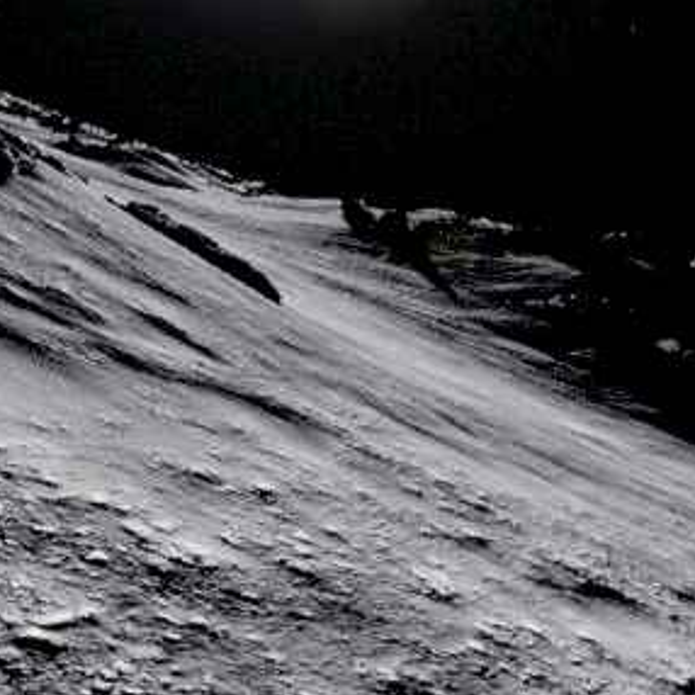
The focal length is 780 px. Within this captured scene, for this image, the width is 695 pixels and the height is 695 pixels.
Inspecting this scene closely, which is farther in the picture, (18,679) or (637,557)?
(637,557)

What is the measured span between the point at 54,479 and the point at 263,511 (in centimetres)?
78

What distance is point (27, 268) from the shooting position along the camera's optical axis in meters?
5.11

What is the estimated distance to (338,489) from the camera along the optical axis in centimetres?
376

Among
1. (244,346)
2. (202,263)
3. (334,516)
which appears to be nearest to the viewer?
(334,516)

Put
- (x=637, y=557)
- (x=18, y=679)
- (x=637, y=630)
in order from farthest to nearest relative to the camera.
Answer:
(x=637, y=557) > (x=637, y=630) > (x=18, y=679)

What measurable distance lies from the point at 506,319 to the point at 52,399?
36.1 meters

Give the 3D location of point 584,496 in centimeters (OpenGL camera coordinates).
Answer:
(257, -163, -797)

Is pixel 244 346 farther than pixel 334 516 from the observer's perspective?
Yes

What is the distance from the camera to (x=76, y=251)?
617 centimetres

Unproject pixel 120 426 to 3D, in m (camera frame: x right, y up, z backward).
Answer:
(-0.85, -0.32, -3.26)

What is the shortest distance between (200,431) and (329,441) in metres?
1.16

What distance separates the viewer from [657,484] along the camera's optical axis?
14.9 m

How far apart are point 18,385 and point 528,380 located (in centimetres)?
2497

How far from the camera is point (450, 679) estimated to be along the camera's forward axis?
2.30 m

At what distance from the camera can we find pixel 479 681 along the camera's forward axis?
2.36 meters

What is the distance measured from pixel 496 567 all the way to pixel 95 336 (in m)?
2.48

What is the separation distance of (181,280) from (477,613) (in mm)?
5084

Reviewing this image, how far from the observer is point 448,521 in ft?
13.5

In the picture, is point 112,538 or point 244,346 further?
point 244,346

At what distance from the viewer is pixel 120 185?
47.6 m

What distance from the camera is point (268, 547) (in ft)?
8.84

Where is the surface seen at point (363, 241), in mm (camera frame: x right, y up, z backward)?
(1563, 7065, -54638)
